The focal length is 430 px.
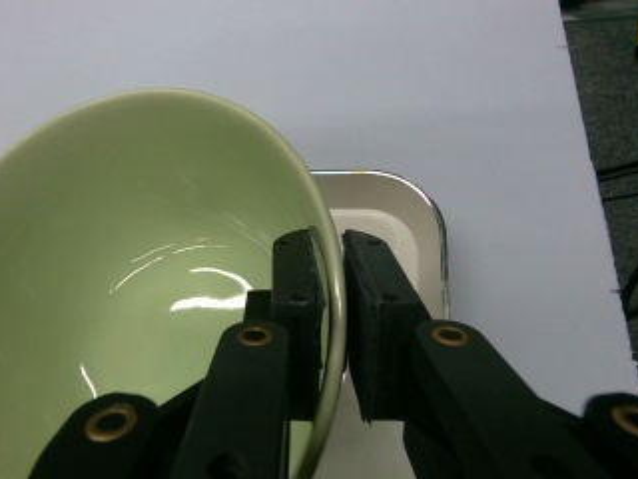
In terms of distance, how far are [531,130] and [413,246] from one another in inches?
3.08

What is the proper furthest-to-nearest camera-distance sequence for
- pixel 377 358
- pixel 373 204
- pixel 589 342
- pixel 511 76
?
1. pixel 511 76
2. pixel 373 204
3. pixel 589 342
4. pixel 377 358

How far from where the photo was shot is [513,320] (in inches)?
6.29

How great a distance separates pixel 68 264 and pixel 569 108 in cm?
22.1

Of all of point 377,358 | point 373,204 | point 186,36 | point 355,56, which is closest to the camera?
point 377,358

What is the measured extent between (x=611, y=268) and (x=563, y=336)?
33 mm

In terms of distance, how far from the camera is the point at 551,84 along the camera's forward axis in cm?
20.7

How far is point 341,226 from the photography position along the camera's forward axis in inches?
7.24

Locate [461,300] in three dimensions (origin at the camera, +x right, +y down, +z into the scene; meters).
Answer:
(0.053, 0.023, 0.165)

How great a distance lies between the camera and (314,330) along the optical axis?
2.98 inches

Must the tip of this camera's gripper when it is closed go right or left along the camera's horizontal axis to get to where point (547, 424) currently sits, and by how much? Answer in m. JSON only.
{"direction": "right", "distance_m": 0.026}

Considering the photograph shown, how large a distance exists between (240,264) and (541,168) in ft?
0.429

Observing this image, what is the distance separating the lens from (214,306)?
0.535ft

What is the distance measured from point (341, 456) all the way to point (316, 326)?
0.089 meters

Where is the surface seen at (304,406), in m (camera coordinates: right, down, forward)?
(-0.003, 0.029, 0.075)

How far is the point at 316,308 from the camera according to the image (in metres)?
0.076

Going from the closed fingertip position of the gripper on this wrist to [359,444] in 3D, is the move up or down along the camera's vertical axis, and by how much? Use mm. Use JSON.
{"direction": "down", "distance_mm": 60}

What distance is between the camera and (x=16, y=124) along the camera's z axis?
25.2cm

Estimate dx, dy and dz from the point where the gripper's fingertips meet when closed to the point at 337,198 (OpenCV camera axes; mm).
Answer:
(7, -26, 71)

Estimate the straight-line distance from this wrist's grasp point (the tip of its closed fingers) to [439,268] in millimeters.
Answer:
58

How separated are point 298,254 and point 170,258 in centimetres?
9.8

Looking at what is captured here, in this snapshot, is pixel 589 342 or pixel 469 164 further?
pixel 469 164

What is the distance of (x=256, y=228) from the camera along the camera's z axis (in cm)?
15.8

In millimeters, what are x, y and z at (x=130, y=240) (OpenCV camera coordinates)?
(-75, 0, 166)

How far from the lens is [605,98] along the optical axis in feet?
3.118

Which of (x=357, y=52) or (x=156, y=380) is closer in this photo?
(x=156, y=380)

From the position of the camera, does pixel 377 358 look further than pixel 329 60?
No
